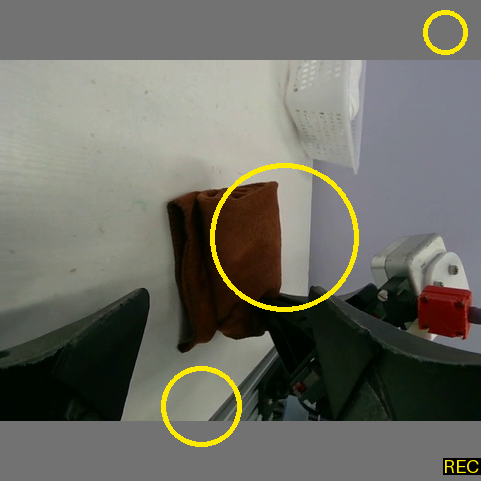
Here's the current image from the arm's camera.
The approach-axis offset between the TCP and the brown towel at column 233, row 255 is 7.6 cm.
